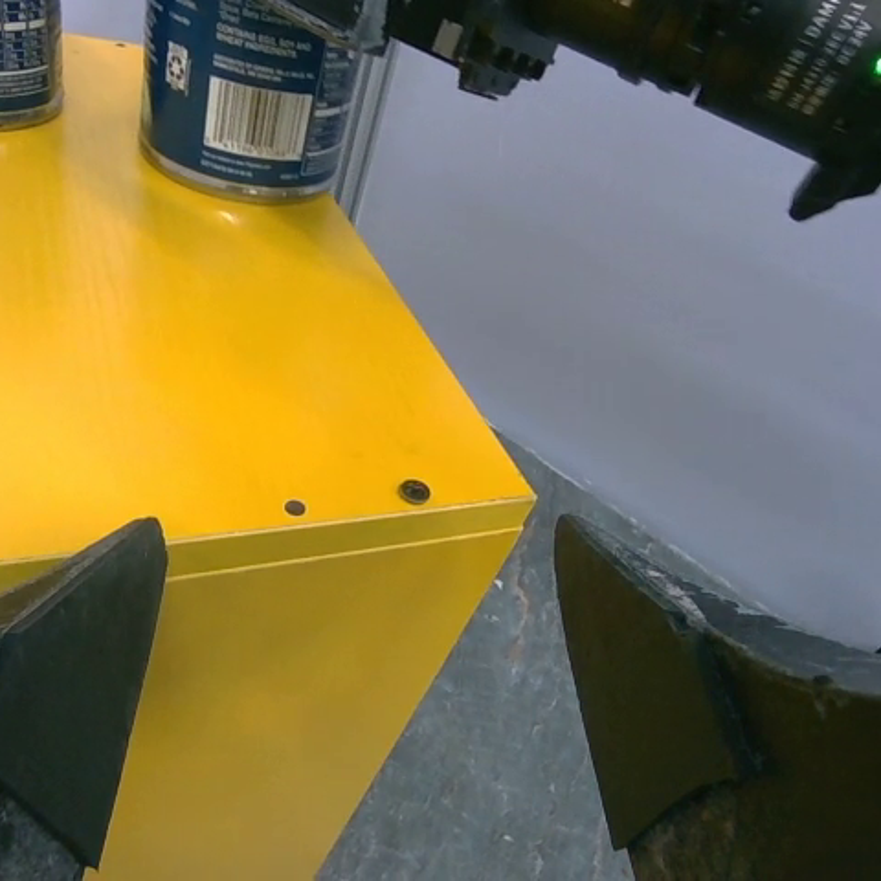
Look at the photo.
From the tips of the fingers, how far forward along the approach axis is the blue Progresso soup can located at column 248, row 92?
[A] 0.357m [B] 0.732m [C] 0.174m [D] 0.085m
C
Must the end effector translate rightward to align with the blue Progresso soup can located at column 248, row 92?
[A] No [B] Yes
A
